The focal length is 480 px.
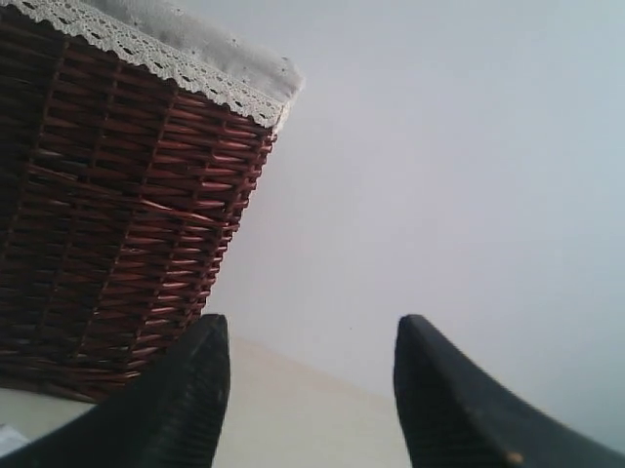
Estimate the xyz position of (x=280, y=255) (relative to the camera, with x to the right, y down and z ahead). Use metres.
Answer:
(-0.042, 0.059, 0.675)

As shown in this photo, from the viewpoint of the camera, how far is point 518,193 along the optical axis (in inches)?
24.82

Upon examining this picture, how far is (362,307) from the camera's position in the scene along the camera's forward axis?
68.0cm

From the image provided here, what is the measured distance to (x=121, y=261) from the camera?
1.419 feet

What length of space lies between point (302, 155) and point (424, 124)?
163mm

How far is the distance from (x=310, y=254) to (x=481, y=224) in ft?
0.77

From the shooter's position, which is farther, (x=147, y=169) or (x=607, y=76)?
(x=607, y=76)

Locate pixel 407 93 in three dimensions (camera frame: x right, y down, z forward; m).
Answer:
(0.123, -0.154, 0.615)

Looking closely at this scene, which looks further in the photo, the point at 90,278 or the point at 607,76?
the point at 607,76

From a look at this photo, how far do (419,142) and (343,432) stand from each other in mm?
373

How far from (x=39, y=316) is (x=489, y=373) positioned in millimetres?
570

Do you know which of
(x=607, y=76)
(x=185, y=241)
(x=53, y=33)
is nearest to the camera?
(x=53, y=33)

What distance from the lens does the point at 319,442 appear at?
55.0 centimetres

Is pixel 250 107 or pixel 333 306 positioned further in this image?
pixel 333 306

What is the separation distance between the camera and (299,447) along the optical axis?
525 millimetres

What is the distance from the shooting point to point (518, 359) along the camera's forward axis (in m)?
0.68

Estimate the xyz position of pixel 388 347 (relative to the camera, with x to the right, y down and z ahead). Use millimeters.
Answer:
(111, 191, 690)

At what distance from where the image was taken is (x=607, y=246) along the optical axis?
2.083 feet

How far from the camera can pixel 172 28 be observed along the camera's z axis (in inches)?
14.97

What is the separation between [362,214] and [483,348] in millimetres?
255

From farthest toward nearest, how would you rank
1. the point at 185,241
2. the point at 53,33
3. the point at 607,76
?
the point at 607,76, the point at 185,241, the point at 53,33

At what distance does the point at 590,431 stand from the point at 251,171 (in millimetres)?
621

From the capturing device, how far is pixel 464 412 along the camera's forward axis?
7.6cm
